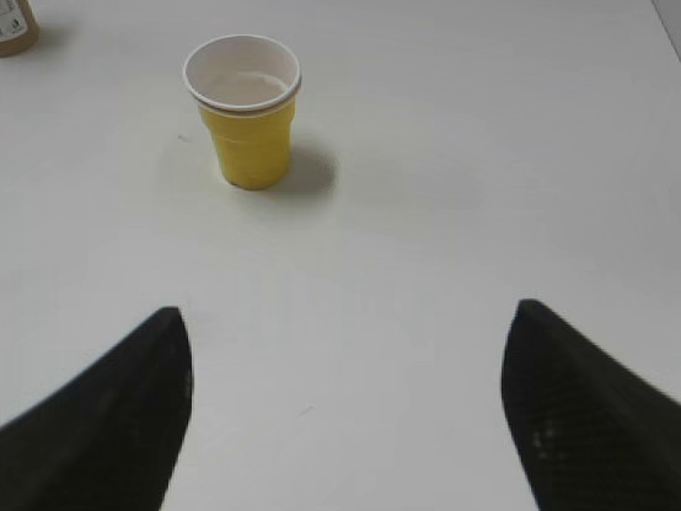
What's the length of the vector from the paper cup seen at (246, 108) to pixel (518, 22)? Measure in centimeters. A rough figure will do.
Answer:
Roughly 31cm
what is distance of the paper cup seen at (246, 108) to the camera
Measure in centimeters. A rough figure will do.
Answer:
Roughly 34cm
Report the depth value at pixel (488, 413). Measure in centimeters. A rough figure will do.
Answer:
Roughly 33cm
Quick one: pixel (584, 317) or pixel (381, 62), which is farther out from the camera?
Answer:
Pixel (381, 62)
